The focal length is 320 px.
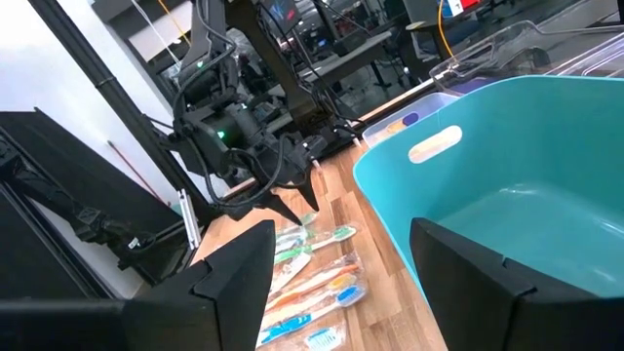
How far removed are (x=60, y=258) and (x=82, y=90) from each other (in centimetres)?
170.8

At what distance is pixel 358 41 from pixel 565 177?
3.516ft

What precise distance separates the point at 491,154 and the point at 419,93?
499mm

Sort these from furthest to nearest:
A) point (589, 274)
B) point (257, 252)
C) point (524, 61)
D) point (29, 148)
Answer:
point (29, 148) > point (524, 61) > point (589, 274) > point (257, 252)

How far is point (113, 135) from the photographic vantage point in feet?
10.79

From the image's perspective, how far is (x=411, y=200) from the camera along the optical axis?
343mm

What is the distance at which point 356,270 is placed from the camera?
1.184ft

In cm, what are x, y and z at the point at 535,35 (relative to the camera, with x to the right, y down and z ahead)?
(39.8, -25.7, 57.8)

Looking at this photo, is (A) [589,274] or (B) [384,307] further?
(B) [384,307]

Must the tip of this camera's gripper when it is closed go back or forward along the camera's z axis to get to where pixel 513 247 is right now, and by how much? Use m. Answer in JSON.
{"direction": "forward", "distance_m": 0.171}

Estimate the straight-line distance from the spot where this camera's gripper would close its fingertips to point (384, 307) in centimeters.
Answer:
22.4

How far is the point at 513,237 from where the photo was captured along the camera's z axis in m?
0.29

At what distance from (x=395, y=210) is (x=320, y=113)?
43.8 centimetres

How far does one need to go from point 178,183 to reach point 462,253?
2.504 ft

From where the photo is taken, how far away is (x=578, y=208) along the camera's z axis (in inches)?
10.95

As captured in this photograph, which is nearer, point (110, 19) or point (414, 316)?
point (414, 316)

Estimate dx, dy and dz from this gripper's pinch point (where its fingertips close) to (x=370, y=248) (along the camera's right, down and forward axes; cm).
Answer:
(5.3, 6.9, 27.6)

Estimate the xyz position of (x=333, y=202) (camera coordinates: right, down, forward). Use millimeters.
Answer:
(26, 45, 544)

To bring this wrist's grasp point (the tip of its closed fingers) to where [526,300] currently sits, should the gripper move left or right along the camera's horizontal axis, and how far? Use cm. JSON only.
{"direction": "right", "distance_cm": 2.7}

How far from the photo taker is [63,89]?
118.87 inches

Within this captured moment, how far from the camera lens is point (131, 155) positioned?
11.077 ft

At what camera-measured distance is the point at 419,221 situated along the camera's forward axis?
4.04 inches

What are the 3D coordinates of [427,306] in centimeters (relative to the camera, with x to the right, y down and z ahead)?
(9.5, 11.4, 27.7)

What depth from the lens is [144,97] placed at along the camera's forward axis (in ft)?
10.95

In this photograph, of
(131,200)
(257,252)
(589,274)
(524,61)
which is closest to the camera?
(257,252)

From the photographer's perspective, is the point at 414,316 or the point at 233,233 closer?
the point at 414,316

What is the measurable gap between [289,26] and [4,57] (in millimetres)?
3120
